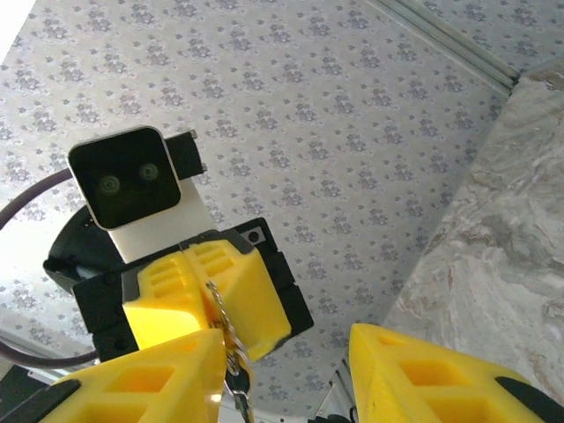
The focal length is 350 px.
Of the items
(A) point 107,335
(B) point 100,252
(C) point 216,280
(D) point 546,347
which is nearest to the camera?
(C) point 216,280

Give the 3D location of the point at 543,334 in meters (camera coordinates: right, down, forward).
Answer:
(0.307, 0.145, 0.402)

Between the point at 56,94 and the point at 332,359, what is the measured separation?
824 millimetres

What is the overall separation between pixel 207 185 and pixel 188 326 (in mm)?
657

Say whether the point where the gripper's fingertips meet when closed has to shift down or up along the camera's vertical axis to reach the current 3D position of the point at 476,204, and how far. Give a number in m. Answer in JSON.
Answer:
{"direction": "up", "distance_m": 0.050}

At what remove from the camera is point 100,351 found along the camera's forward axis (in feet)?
0.514

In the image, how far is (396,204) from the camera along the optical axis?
0.784m

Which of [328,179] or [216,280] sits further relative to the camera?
[328,179]

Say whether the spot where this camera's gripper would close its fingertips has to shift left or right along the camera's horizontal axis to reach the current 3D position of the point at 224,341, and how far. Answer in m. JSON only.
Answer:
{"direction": "left", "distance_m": 0.018}

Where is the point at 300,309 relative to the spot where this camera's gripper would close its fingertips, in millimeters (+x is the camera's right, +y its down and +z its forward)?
(8, 17, 91)

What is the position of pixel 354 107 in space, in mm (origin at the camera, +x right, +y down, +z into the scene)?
(158, -230, 759)

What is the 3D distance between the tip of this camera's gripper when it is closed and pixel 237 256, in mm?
45

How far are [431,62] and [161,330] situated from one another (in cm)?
84.7

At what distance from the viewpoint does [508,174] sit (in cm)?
59.9

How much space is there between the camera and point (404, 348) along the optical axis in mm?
75

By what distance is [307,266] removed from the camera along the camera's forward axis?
773mm

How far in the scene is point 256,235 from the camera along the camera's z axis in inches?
7.74

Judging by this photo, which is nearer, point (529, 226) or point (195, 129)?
point (529, 226)

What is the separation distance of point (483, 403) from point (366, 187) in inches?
29.04

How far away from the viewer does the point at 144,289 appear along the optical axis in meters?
0.122

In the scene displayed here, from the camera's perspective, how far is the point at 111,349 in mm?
159

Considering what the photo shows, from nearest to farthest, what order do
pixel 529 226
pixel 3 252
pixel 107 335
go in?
1. pixel 107 335
2. pixel 529 226
3. pixel 3 252

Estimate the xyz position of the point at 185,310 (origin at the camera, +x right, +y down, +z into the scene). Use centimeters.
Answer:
(-2.9, 2.9, 10.1)

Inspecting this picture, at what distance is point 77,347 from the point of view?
0.734 meters

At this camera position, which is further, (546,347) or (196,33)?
(196,33)

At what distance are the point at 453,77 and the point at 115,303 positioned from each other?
848 millimetres

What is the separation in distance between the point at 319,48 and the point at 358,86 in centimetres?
11.7
